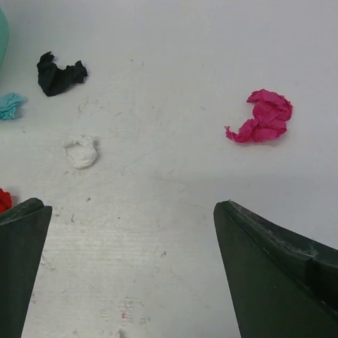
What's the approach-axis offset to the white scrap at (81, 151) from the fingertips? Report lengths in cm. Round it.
Approximately 17 cm.

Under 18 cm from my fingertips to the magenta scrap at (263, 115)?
No

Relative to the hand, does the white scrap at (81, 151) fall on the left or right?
Confirmed: left.

